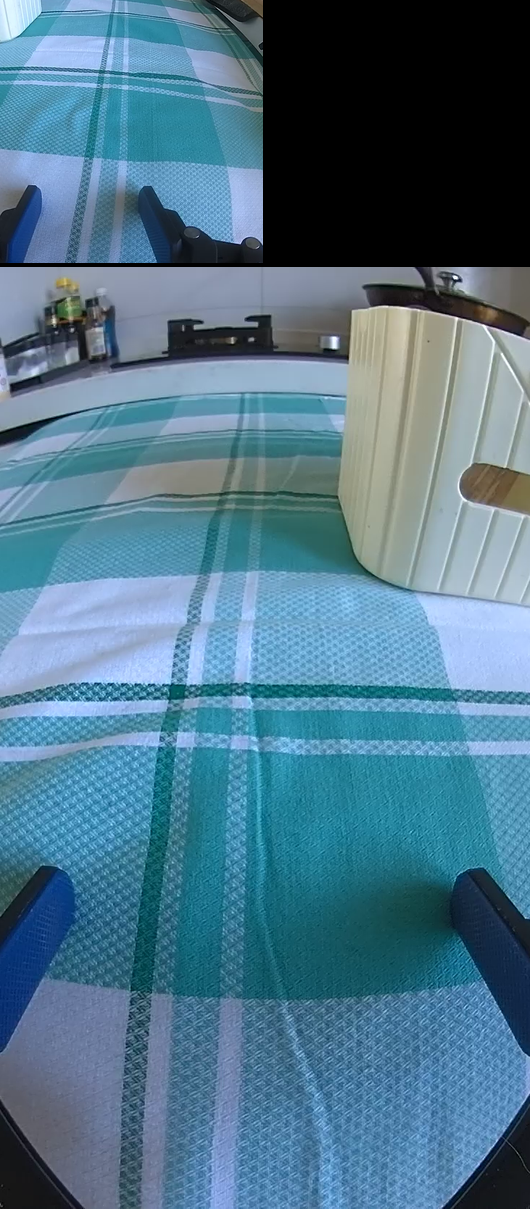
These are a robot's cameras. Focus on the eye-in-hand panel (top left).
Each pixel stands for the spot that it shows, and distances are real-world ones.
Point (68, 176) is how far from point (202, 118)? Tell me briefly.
About 11.7 centimetres, straight-line.
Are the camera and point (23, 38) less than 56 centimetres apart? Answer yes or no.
Yes
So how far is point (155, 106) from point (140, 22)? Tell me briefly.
17.8 centimetres
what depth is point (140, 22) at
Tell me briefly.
Estimated at 29.1 centimetres.
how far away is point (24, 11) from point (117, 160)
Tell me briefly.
roughly 23.7 centimetres
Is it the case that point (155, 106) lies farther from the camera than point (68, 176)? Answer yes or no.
Yes
